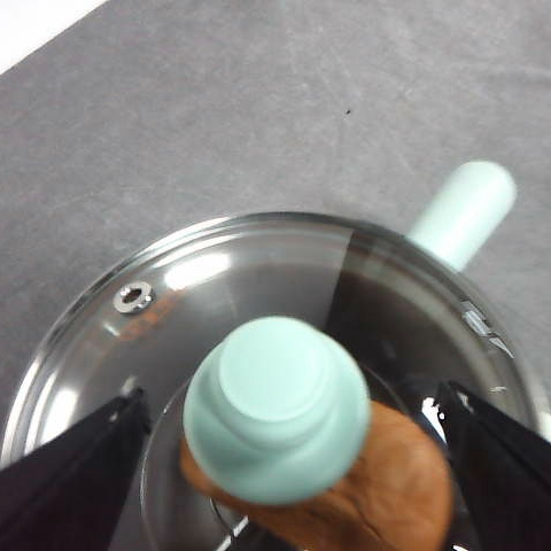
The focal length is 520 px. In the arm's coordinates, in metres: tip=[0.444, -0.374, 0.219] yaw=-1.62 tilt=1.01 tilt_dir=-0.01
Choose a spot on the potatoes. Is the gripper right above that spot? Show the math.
Potatoes: pixel (378, 494)
Spot straight below the gripper: (298, 401)
Error right in the picture ~ 0.019 m
Error up in the picture ~ -0.012 m
Picture right, in the arm's axes = (cos(yaw), sin(yaw)) = (cos(-1.62), sin(-1.62)) = (-0.049, -0.999)
Picture up, in the arm's axes = (-sin(yaw), cos(yaw)) = (0.999, -0.049)
Move = error right * picture right + error up * picture up = 0.019 * (-0.049, -0.999) + (-0.012) * (0.999, -0.049) = (-0.013, -0.018) m
Goal = tip + move = (0.444, -0.374) + (-0.013, -0.018) = (0.431, -0.392) m
Length of the move = sqrt((-0.013)**2 + (-0.018)**2) = 0.022 m
Lined up (within 0.02 m)? 0.022 >= 0.02, so no
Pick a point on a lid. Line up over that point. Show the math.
Lid: pixel (207, 300)
Spot straight below the gripper: (298, 401)
Error right in the picture ~ -0.035 m
Error up in the picture ~ 0.055 m
Picture right, in the arm's axes = (cos(yaw), sin(yaw)) = (cos(-1.62), sin(-1.62)) = (-0.049, -0.999)
Picture up, in the arm's axes = (-sin(yaw), cos(yaw)) = (0.999, -0.049)
Move = error right * picture right + error up * picture up = -0.035 * (-0.049, -0.999) + 0.055 * (0.999, -0.049) = (0.057, 0.032) m
Goal = tip + move = (0.444, -0.374) + (0.057, 0.032) = (0.501, -0.342) m
Length of the move = sqrt(0.057**2 + 0.032**2) = 0.065 m
Already lined up (within 0.02 m)? 0.065 >= 0.02, so no
